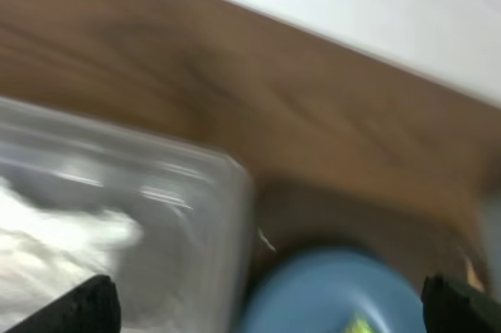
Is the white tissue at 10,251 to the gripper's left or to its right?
left
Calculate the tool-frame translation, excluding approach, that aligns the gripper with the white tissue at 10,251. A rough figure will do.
19 cm left; 12 cm down
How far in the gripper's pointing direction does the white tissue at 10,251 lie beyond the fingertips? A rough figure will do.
around 16 cm
